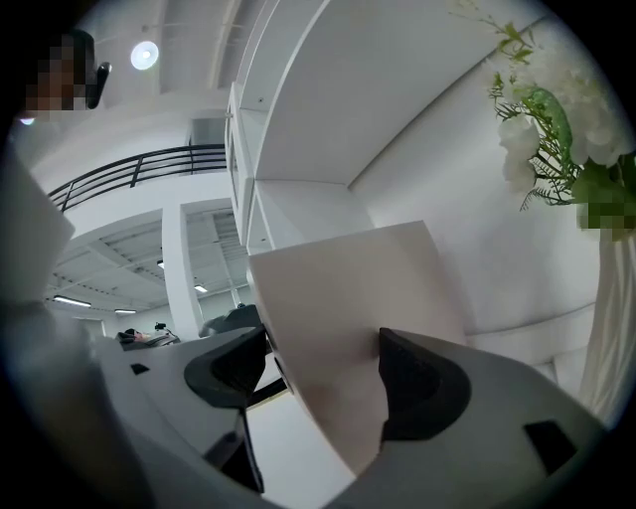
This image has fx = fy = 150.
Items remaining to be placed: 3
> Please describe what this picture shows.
A fisheye view from a gripper with grey jaws and black tips shows a flat, pale panel in front of white shelving, with white flowers to the right and a large white room with a railed upper level in the background.
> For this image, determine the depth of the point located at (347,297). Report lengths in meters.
0.085 meters.
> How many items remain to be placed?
3 items
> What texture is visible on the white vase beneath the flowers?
Vertical ridges or folds
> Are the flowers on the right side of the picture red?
No, the flowers are white.
